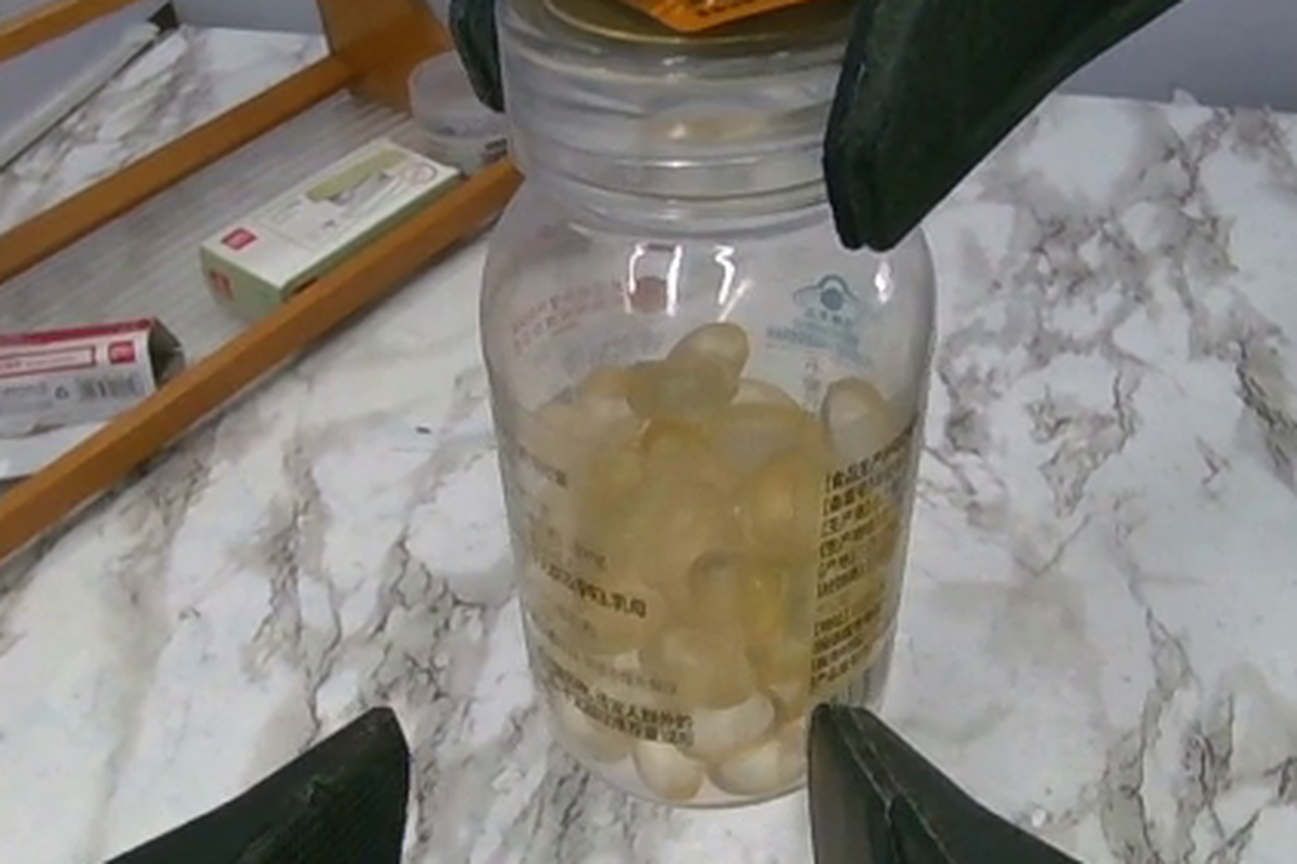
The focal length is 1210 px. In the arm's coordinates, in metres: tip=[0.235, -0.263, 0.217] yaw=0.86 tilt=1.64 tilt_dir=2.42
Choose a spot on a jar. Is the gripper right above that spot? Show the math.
Jar: at (705, 367)
Going straight down, the gripper lands at: (607, 734)
Error right in the image ≈ 0.014 m
Error up in the image ≈ 0.003 m
Image right, in the arm's axes = (cos(yaw), sin(yaw)) = (cos(0.86), sin(0.86)) = (0.652, 0.758)
Image up, in the arm's axes = (-sin(yaw), cos(yaw)) = (-0.758, 0.652)
Move = error right × image right + error up × image up = 0.014 × (0.652, 0.758) + 0.003 × (-0.758, 0.652) = (0.007, 0.013) m
Target = tip + move = (0.235, -0.263) + (0.007, 0.013) = (0.242, -0.250) m
Distance to move = √(0.007² + 0.013²) = 0.015 m
Lined up (within 0.02 m)? 0.015 < 0.02, so yes
